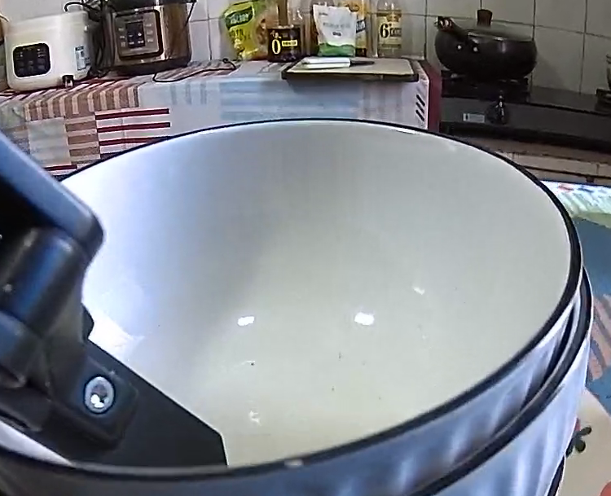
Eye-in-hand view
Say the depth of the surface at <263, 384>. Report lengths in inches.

6.0 inches from the camera.

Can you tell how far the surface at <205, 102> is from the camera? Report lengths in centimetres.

It's about 132.3 centimetres away.

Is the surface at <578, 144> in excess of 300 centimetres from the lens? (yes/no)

No.

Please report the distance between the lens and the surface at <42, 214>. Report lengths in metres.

It's about 0.067 metres away.

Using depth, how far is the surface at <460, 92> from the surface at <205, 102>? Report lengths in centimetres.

Looks like 58.8 centimetres.

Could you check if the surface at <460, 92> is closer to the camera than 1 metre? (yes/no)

No.

